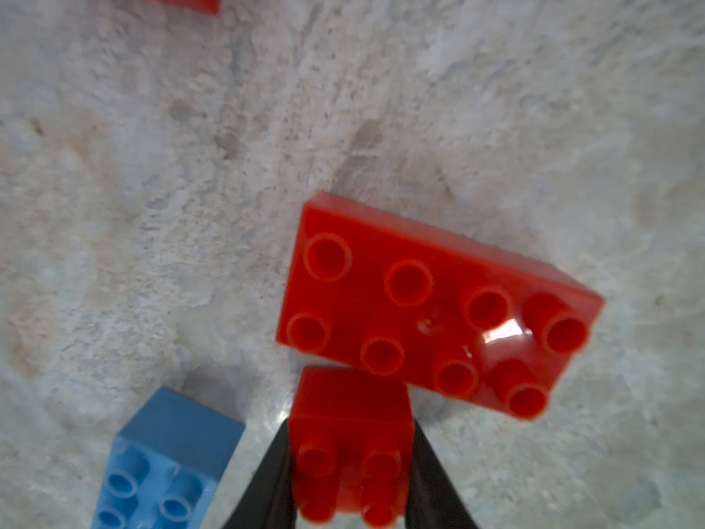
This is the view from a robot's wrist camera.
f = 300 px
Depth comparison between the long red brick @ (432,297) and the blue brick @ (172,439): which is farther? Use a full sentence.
For the long red brick @ (432,297) versus the blue brick @ (172,439), the deeper object is the blue brick.

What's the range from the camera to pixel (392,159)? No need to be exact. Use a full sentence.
Pixel (392,159) is at a depth of 7 cm.

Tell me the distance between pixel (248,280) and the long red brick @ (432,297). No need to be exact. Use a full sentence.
A straight line from pixel (248,280) to the long red brick @ (432,297) would be 5 cm long.

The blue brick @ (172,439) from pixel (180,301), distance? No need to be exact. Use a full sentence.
The direct distance between the blue brick @ (172,439) and pixel (180,301) works out to 4 cm.

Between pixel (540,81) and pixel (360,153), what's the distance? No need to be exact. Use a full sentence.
The vector from pixel (540,81) to pixel (360,153) has a length of 4 cm.

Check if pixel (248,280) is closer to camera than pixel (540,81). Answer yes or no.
No

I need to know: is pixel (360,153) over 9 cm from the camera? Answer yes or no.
No

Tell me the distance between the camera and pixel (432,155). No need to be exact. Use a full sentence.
The image puts pixel (432,155) at a depth of 7 cm.

